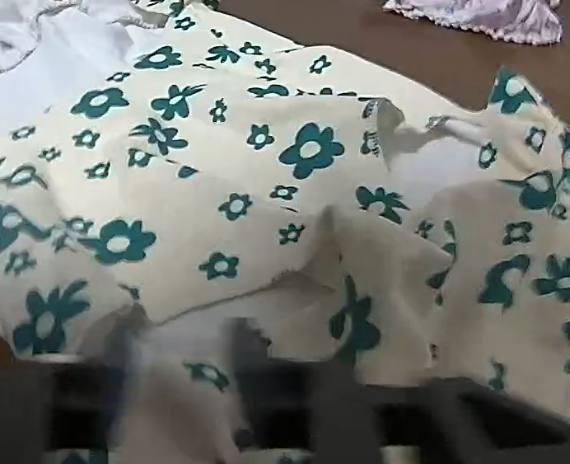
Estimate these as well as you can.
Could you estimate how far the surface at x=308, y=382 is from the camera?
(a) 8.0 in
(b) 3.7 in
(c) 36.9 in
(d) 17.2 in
(b) 3.7 in
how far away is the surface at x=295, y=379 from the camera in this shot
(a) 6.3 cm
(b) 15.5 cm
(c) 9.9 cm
(c) 9.9 cm
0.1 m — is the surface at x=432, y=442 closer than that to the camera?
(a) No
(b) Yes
(b) Yes
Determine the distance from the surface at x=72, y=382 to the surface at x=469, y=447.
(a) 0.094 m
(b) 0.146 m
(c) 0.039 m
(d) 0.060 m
(d) 0.060 m
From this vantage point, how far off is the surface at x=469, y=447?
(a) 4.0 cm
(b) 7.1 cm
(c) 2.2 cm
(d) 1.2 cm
(b) 7.1 cm
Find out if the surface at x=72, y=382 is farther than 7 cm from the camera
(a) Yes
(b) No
(a) Yes
